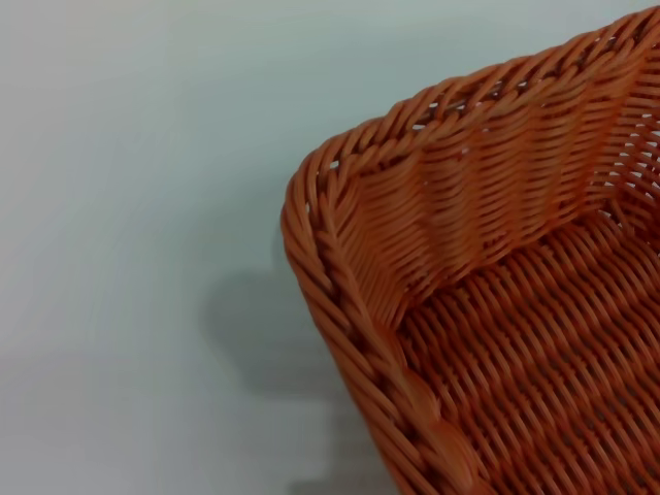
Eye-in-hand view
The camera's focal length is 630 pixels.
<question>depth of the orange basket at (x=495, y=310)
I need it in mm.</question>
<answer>about 287 mm</answer>
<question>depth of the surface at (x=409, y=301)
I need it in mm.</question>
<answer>about 286 mm</answer>
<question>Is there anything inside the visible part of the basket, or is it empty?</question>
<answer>It looks empty</answer>
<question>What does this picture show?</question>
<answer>A reddish-brown woven container sits on a plain pale surface, with part of it cut off by the edge of the photo.</answer>
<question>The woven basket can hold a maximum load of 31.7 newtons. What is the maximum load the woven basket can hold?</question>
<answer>The woven basket can hold a maximum load of 31.7 newtons.</answer>
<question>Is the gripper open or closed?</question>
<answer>No gripper is visible</answer>
